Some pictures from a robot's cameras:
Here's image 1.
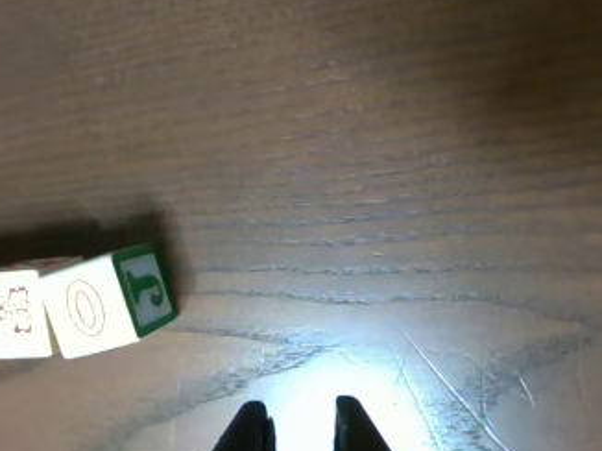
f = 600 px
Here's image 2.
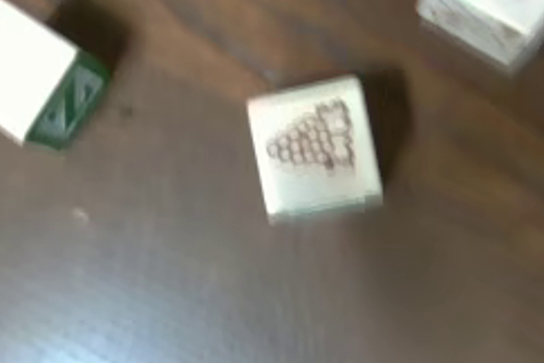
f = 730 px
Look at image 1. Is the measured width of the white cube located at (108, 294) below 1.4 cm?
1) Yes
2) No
2) No
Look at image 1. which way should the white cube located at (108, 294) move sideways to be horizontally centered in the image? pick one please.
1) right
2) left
1) right
